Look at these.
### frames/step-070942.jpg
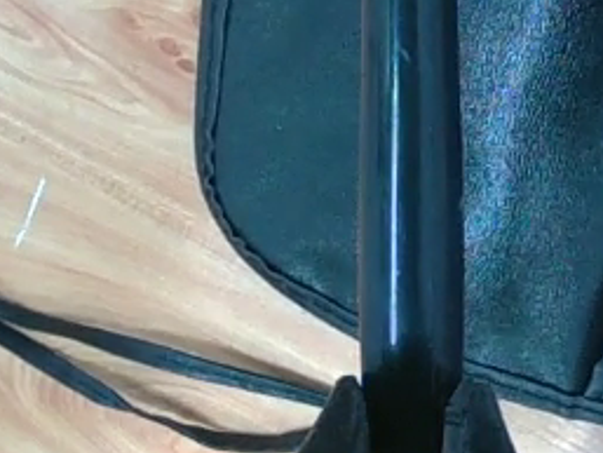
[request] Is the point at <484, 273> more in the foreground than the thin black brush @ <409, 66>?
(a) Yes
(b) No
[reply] (b) No
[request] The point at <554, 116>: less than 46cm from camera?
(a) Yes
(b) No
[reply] (a) Yes
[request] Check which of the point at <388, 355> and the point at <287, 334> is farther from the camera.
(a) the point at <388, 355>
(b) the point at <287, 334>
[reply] (b) the point at <287, 334>
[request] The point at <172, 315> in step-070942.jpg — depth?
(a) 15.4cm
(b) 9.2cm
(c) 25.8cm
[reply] (c) 25.8cm
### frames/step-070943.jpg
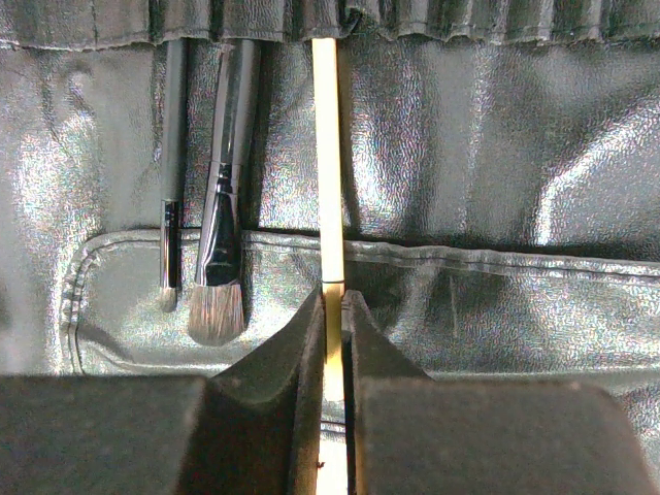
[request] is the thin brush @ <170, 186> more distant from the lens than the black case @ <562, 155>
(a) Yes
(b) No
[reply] (a) Yes
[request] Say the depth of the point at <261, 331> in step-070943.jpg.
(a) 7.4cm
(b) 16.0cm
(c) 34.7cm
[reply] (b) 16.0cm
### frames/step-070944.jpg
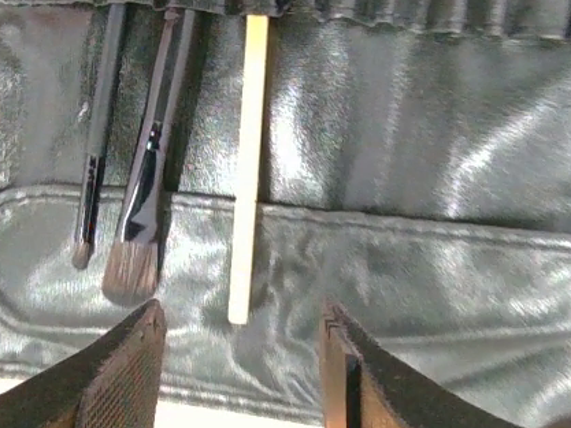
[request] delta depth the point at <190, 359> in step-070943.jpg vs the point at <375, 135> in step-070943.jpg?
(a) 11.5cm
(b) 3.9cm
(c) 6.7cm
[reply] (b) 3.9cm
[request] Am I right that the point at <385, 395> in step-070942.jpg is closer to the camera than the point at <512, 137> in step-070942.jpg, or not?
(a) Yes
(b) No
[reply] (a) Yes
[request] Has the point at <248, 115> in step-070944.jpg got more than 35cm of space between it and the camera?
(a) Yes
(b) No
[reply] (b) No
